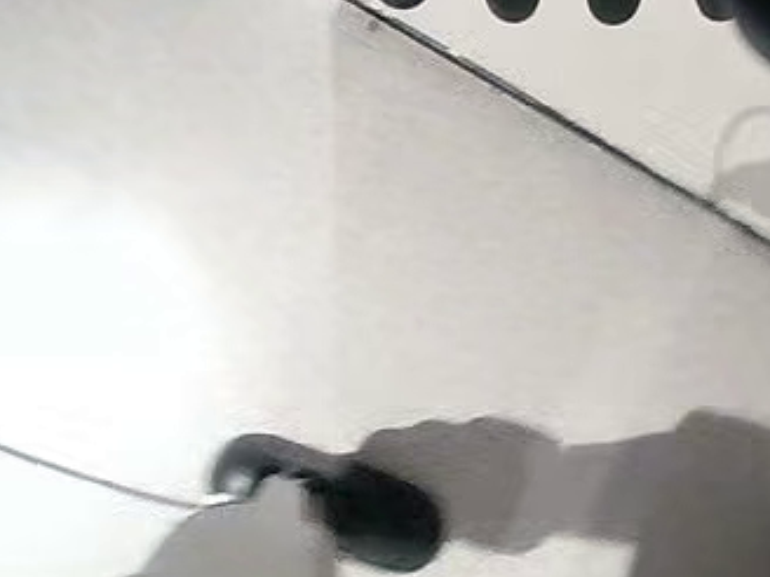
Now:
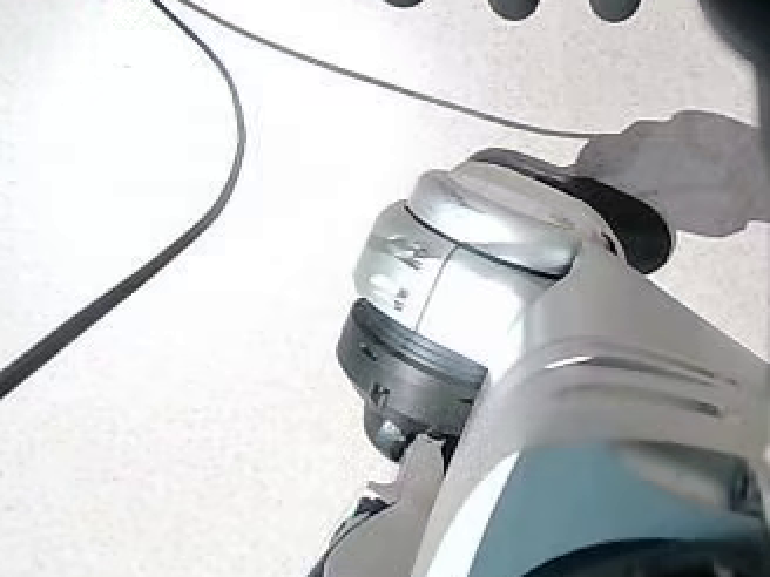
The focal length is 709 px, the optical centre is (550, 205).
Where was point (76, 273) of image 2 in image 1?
out of view
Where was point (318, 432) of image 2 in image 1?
out of view
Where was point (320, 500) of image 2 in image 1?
out of view
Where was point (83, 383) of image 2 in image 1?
out of view
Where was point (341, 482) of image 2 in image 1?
out of view
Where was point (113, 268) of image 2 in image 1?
out of view
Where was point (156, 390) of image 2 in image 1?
out of view
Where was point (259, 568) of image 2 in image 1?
out of view
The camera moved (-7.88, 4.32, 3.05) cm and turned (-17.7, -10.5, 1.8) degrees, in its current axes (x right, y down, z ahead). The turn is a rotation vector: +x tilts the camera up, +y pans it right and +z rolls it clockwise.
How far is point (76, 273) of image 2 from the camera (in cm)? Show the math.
Same point in image 1: out of view, so can't triangulate
Depth by eye: about 61.6 cm
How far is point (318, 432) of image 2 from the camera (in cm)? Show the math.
Same point in image 1: out of view, so can't triangulate
Depth by eye: about 62.0 cm
